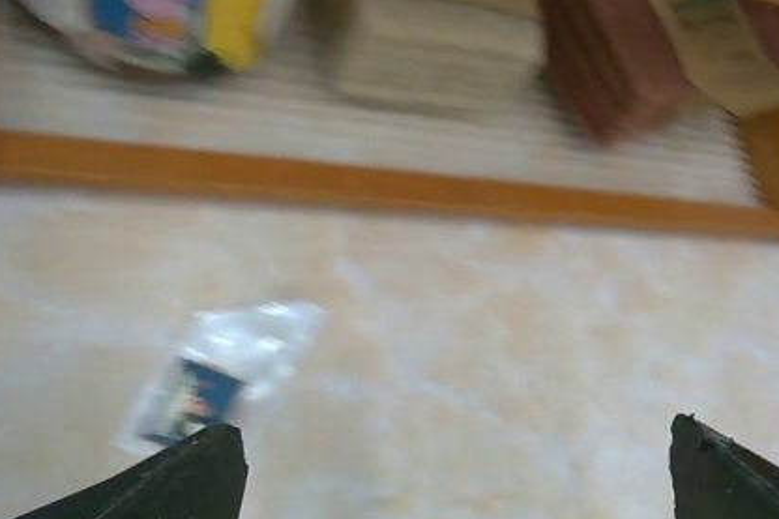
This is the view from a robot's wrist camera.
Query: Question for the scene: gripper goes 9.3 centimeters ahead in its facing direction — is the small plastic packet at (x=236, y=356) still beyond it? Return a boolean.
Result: True
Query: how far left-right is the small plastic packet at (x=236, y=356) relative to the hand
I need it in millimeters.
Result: left: 94
